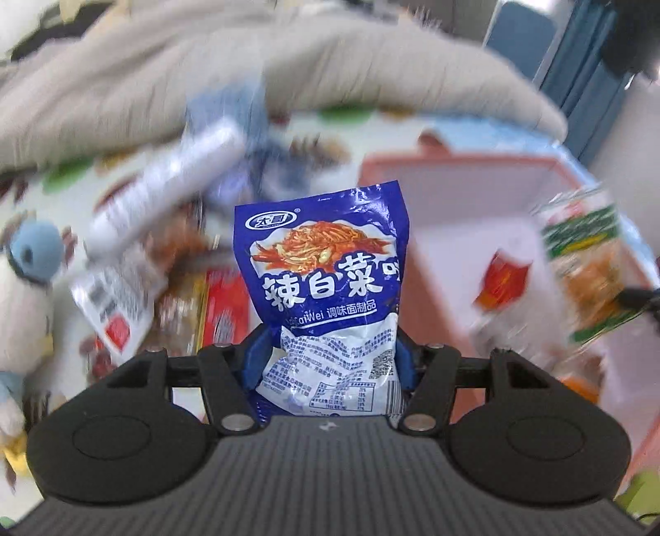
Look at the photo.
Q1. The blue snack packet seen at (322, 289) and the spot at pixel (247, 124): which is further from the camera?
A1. The spot at pixel (247, 124).

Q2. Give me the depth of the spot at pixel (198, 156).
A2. 29.9 cm.

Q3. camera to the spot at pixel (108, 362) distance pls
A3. 22.8 cm.

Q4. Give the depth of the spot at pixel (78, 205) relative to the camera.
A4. 33.2 cm.

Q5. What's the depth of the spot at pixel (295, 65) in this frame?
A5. 42.6 cm.

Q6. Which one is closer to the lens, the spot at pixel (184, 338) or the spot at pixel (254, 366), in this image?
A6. The spot at pixel (254, 366).

